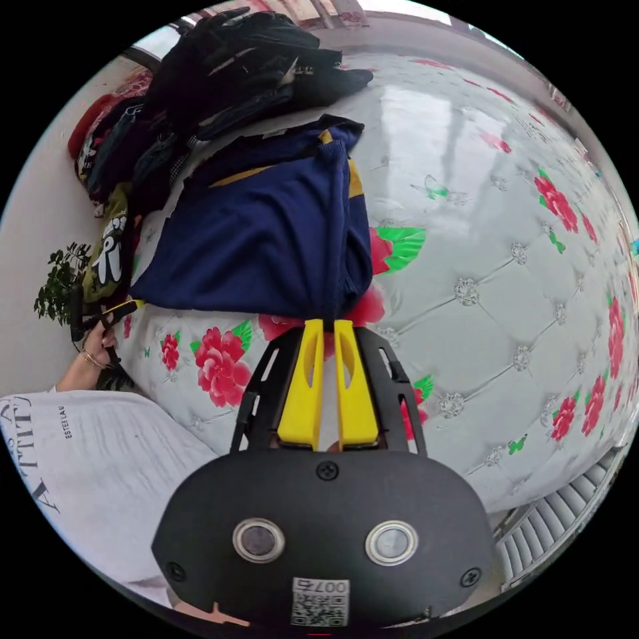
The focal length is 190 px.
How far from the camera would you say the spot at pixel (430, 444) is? 0.179 m from the camera.
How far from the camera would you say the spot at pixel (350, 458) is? 0.046 m from the camera.
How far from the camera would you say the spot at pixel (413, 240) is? 0.205 m from the camera.
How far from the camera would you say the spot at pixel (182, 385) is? 0.304 m from the camera.
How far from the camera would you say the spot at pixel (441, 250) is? 0.194 m from the camera.
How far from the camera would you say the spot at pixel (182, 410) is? 0.300 m from the camera.
